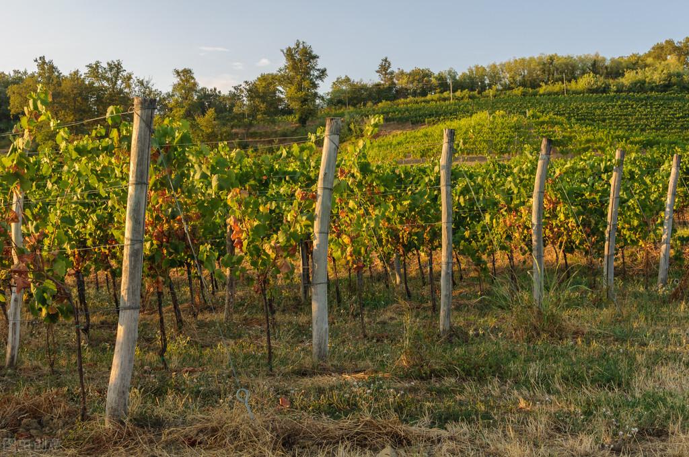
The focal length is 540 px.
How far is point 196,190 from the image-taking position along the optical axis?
204 inches

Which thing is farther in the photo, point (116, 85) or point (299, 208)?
point (116, 85)

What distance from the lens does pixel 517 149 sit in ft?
93.7

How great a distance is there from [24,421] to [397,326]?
192 inches

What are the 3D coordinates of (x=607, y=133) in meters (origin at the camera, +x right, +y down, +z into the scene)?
(15.35, -5.56, 31.80)

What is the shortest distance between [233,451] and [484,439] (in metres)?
1.59

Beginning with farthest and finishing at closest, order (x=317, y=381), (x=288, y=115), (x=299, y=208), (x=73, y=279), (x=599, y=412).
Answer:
(x=288, y=115) > (x=73, y=279) > (x=299, y=208) > (x=317, y=381) > (x=599, y=412)

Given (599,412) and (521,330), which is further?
(521,330)

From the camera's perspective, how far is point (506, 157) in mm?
27953

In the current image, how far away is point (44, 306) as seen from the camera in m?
3.94

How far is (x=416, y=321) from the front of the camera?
24.8ft

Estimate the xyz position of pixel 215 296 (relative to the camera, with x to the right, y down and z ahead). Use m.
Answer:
(-2.46, 1.29, 10.38)

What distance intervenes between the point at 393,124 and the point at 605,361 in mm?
41772

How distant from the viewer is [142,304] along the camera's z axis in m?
9.02

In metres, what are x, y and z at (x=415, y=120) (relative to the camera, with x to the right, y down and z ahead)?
(5.93, -9.01, 45.44)

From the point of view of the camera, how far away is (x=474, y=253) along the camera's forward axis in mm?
8555

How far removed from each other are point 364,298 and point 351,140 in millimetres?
31606

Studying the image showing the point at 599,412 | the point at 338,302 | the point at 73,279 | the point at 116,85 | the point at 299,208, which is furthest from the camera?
the point at 116,85

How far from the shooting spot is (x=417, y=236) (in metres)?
9.85

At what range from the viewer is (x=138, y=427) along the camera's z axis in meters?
3.73

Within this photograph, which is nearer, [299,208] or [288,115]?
[299,208]

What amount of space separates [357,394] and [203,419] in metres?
1.19

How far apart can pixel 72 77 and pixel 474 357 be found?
47.0m
